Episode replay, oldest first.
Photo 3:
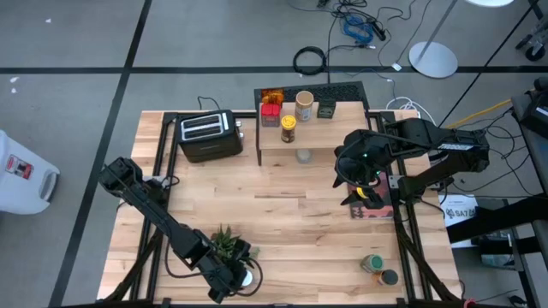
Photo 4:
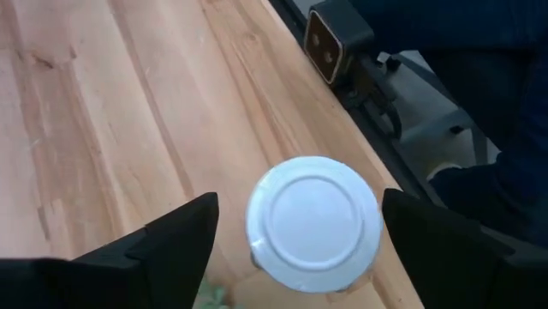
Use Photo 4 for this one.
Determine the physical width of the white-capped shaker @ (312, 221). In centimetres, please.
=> ~4.4 cm
